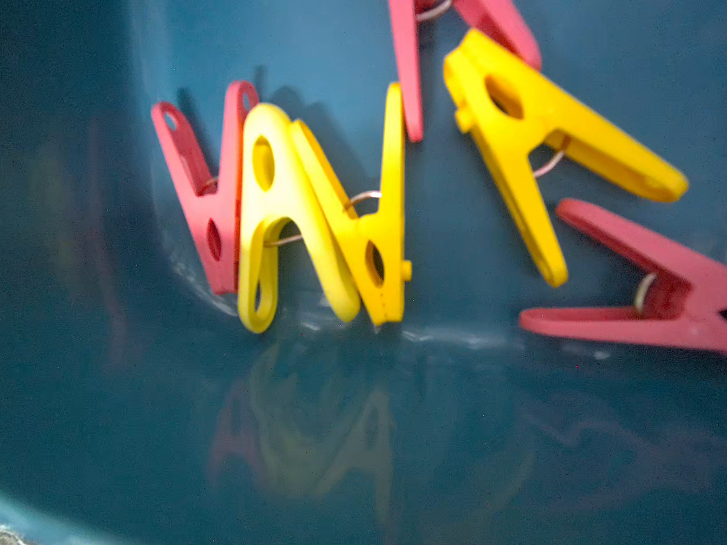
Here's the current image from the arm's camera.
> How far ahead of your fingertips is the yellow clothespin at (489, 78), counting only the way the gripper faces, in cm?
1.5 cm
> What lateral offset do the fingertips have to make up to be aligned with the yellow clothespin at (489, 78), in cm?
Right: 2.8 cm
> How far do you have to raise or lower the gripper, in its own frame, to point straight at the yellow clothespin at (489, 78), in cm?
Up: 9.5 cm
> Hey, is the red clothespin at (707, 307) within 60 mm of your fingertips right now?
No
